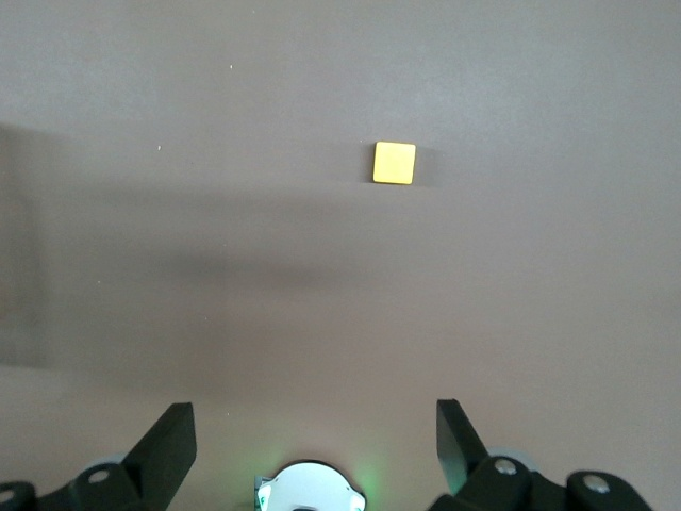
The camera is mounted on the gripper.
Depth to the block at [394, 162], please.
roughly 53.3 cm
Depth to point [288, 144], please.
roughly 57.3 cm
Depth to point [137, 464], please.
roughly 11.3 cm
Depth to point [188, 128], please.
roughly 57.6 cm
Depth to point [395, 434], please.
roughly 68.6 cm
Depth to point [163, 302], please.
roughly 65.2 cm
